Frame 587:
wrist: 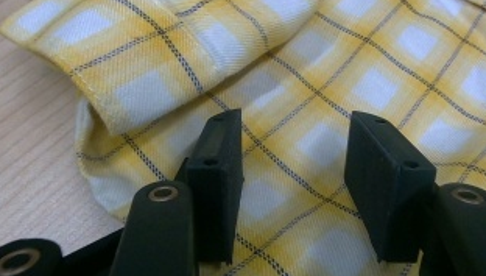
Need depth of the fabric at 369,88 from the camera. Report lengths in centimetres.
12.0
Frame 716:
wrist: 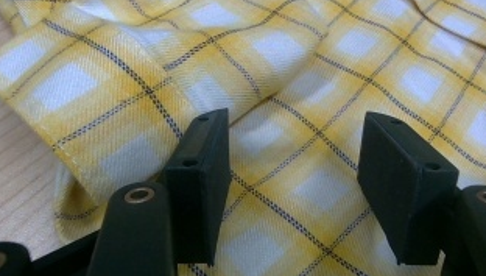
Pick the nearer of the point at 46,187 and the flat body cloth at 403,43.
point at 46,187
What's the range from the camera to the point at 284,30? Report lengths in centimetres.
11.3
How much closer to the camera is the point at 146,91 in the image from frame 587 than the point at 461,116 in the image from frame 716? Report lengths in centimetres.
2.1
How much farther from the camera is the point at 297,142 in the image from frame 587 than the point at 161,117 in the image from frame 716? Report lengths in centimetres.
2.1
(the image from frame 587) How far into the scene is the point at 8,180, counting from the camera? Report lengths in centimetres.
11.2
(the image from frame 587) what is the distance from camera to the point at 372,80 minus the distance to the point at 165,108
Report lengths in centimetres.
2.1
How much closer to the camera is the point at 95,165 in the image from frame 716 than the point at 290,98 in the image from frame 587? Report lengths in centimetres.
3.4
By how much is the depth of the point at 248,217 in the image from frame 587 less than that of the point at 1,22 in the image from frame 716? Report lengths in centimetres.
3.8
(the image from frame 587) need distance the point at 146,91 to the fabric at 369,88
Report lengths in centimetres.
7.7
